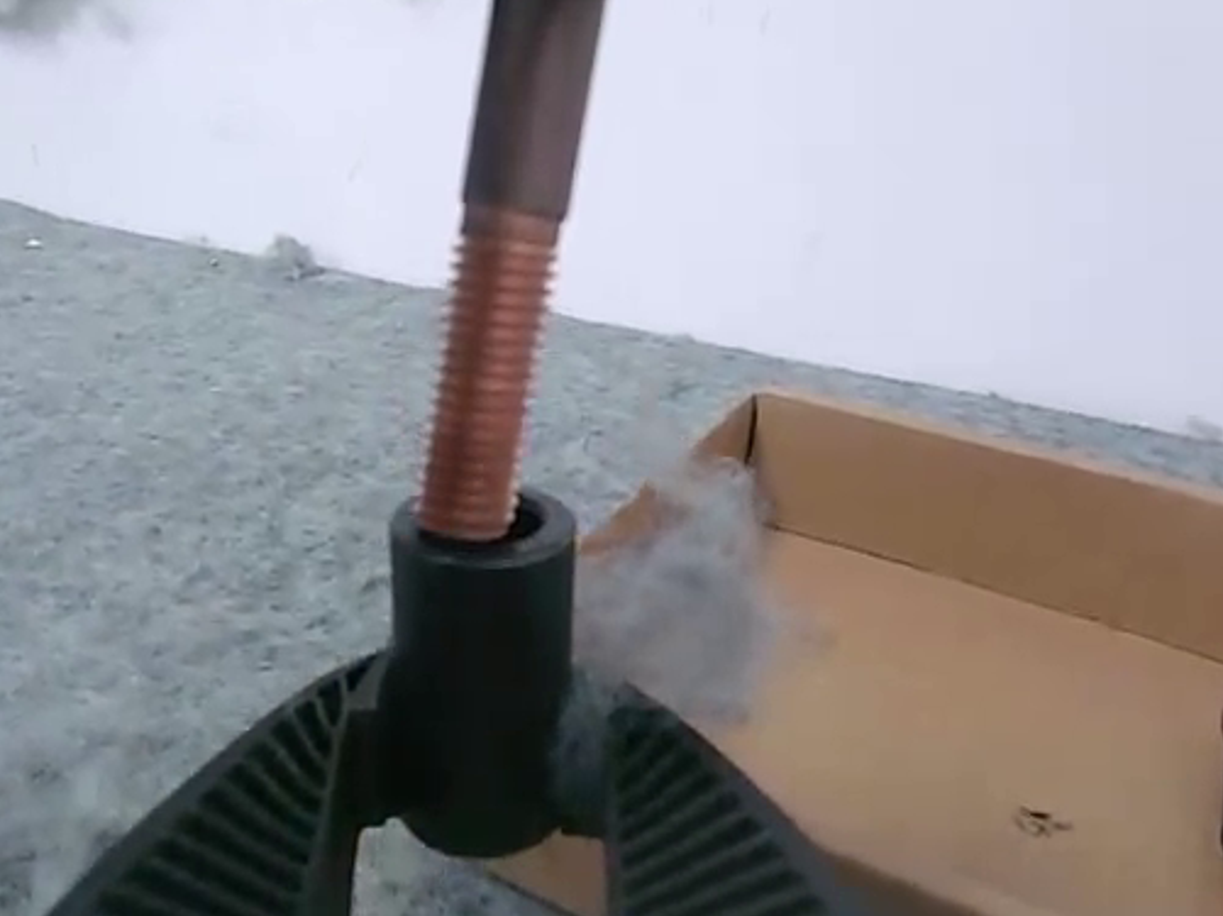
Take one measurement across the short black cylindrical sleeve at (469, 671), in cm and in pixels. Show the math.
Physical span ~ 1.9 cm
Opposite edges: (386, 665), (569, 680)
Apparent span = sqrt((569 - 386)**2 + (680 - 665)**2) = 184 px
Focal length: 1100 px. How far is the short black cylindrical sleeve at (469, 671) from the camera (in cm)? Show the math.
Distance = focal length * physical span / apparent span = 1100 * 1.9 / 184 = 11.4 cm
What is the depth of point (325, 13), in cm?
55.9
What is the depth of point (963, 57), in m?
0.443
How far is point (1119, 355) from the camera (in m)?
0.458
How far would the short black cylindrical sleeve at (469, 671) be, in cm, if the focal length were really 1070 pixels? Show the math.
Distance = focal length * physical span / apparent span = 1070 * 1.9 / 184 = 11.0 cm
